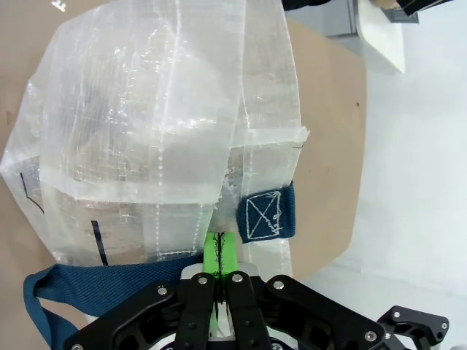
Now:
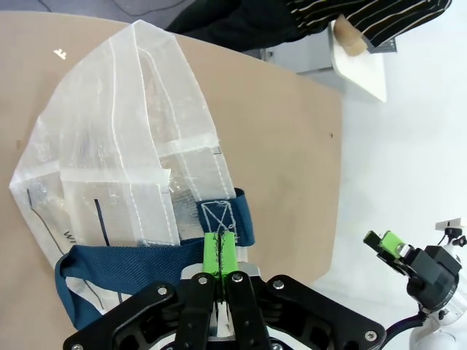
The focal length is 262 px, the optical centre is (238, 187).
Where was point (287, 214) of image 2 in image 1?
[314, 189]
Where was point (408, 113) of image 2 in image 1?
[428, 87]
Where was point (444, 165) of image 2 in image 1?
[463, 143]
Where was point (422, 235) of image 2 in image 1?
[438, 213]
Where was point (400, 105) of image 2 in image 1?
[420, 78]
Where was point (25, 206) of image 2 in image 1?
[19, 194]
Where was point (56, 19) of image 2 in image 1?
out of view
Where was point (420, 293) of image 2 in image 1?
moved
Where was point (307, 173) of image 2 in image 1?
[334, 145]
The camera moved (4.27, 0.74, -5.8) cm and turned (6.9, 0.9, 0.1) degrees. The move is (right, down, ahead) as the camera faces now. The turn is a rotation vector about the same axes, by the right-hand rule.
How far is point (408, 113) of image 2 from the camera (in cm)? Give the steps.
Same point in image 1: (428, 87)
Lens distortion: too large to triangulate
Estimated depth ≈ 106.5 cm
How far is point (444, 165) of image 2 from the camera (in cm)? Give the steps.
Same point in image 1: (463, 143)
Lens distortion: too large to triangulate
Estimated depth ≈ 95.9 cm
